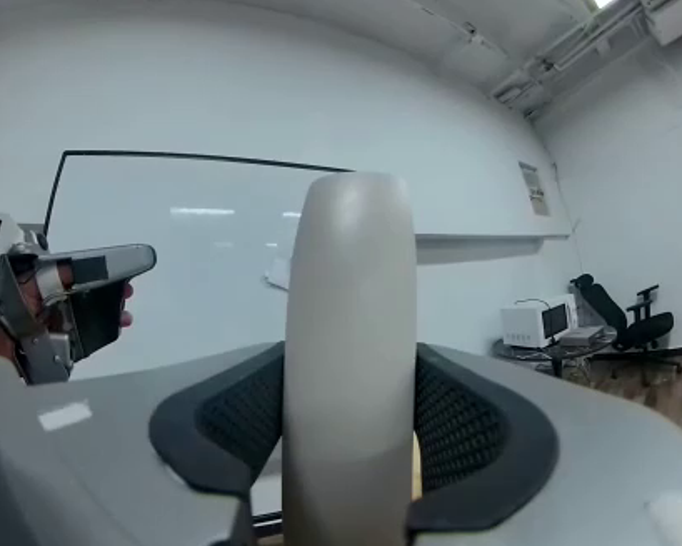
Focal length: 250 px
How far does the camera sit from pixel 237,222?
0.856 m
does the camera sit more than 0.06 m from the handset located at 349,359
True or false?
true
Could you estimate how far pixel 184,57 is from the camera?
0.922 m
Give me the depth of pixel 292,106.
1.143 m
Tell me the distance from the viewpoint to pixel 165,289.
0.736 m
